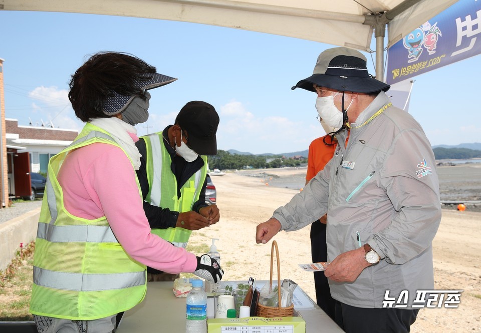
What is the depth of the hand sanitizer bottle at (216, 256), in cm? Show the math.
Edge pixels: (213, 237), (211, 293)
Physical size ≈ 33.8 cm
Apparent size = sqrt((213 - 211)^2 + (293 - 237)^2) = 56 px
Focal length ≈ 390 px
Depth = focal length * physical size / apparent size = 390 * 33.8 / 56 = 235.4 cm
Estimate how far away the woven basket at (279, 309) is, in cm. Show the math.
Edge pixels: (275, 240), (270, 317)
Physical size ≈ 34.7 cm
Apparent size = sqrt((275 - 270)^2 + (317 - 240)^2) = 77 px
Depth = focal length * physical size / apparent size = 390 * 34.7 / 77 = 175.8 cm
